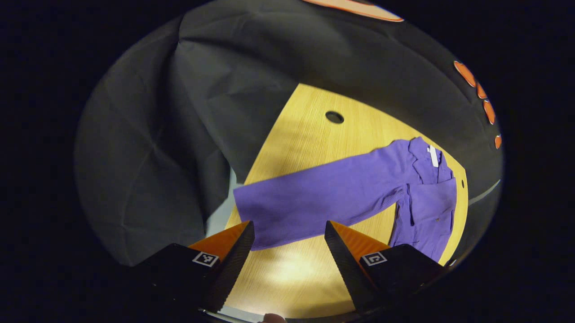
How much distance lies between the surface at [303, 163] and the surface at [282, 196], point to point? Reply in plain English.

approx 81 mm

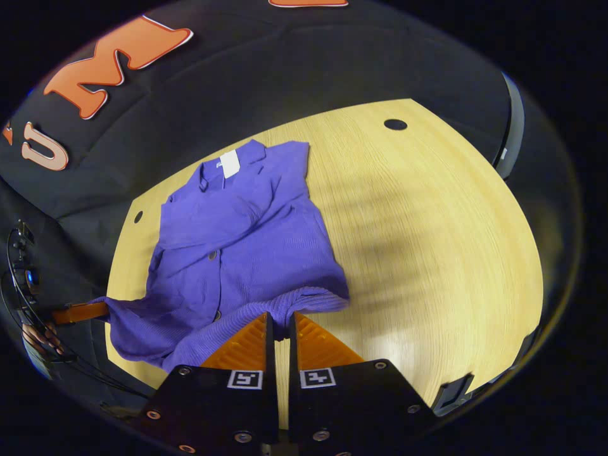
How much distance lies between the surface at [300, 254] and the surface at [398, 354], point to point? Reply in plain English.

approx 210 mm

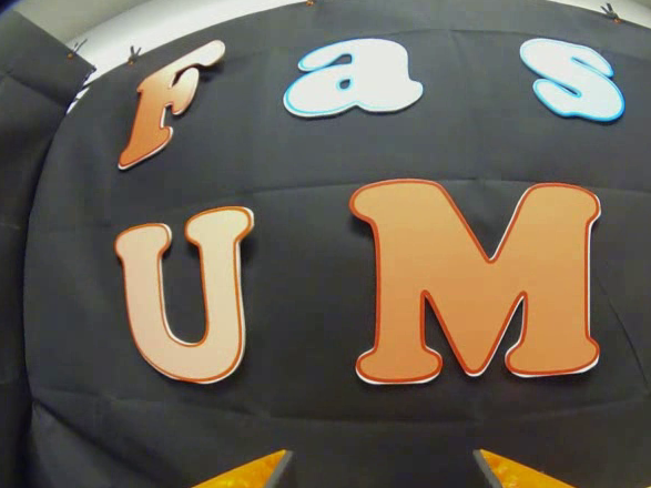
How much distance lies between the surface at [276, 293] and the surface at [277, 305], point to point? Reply in plain English.

approx 21 mm

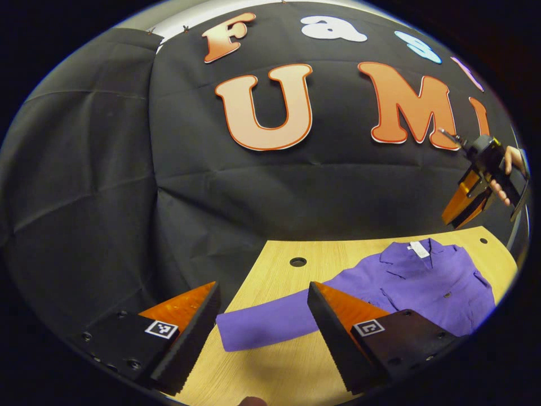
How much distance lies between the surface at [326, 185] and the surface at [143, 133], point to point? Reply in plain English.

approx 711 mm

